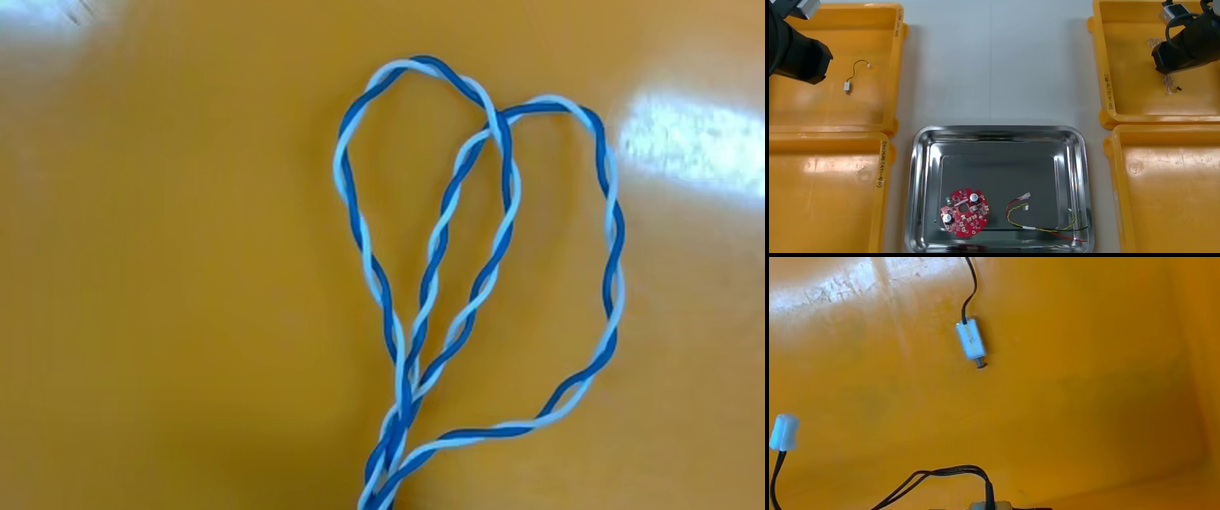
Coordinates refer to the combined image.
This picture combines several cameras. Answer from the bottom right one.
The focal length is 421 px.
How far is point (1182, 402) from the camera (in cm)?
23.1
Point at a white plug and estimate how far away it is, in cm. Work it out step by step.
Location: (782, 432)
Edge pixels: (771, 431), (796, 434)
Apparent span = √((796 - 771)² + (434 - 431)²) = 25 px
Real span ≈ 1.5 cm
Distance from the camera = focal length · real span / apparent span = 421 · 1.5 / 25 = 25.3 cm
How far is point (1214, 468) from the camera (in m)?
0.232
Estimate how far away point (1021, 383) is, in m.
0.237
